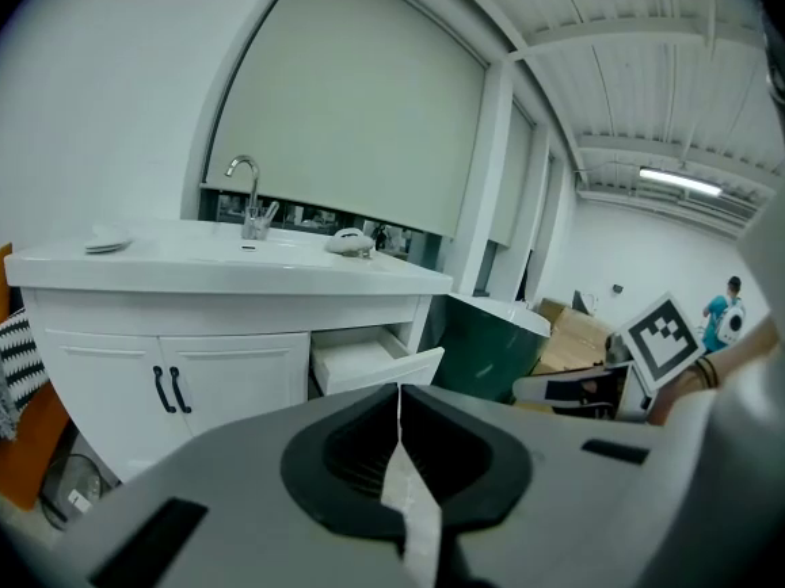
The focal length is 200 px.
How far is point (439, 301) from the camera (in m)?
1.016
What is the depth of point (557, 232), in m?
2.659
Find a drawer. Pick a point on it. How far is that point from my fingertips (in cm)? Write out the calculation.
Where the fingertips would meet: pixel (410, 378), depth ≈ 11.0 cm
Drawer: pixel (359, 358), depth ≈ 56.4 cm
Forward = object depth - fingertip depth = 56.4 - 11.0 = 45.4 cm
Right of the fingertips ≈ -11.3 cm
Down from the fingertips ≈ 16.1 cm
Straight-line distance = sqrt(forward^2 + right^2 + down^2) = sqrt(45.4^2 + (-11.3)^2 + 16.1^2) = 49.5 cm
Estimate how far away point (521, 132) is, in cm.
176.7
